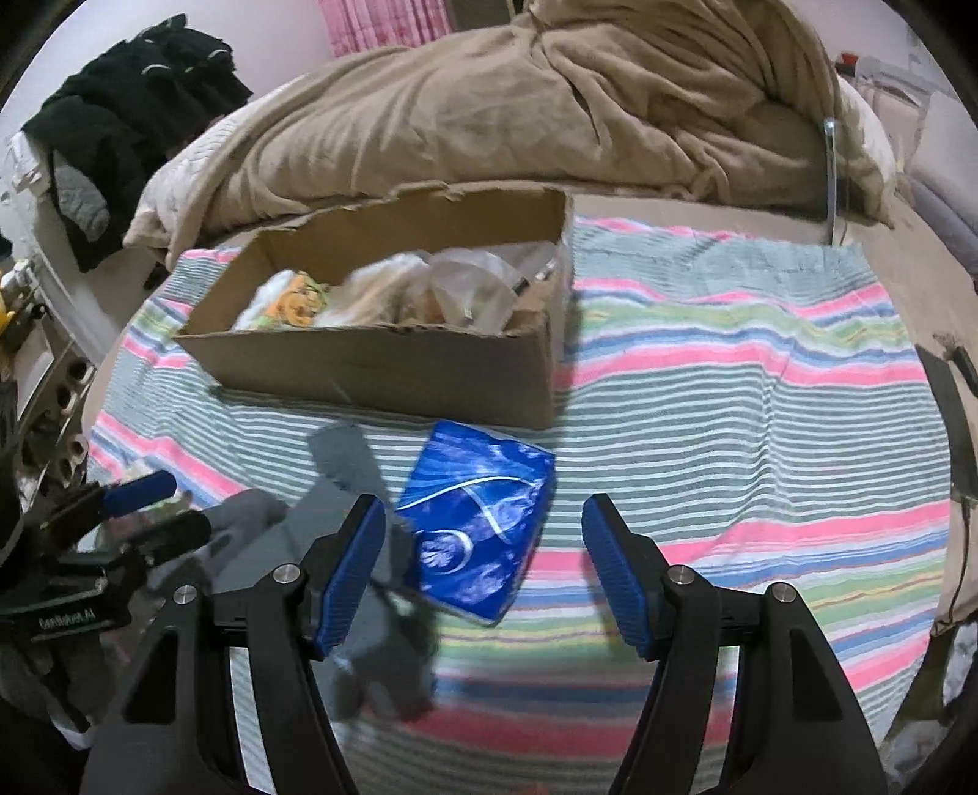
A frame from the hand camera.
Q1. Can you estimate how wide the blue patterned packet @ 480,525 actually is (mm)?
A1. About 60 millimeters across.

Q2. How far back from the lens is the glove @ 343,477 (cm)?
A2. The depth is 16.6 centimeters.

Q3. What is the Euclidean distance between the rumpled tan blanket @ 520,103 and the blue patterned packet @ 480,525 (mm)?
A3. Around 441 millimeters, point to point.

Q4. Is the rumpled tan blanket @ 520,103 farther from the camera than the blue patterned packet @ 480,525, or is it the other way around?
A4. The rumpled tan blanket is deeper.

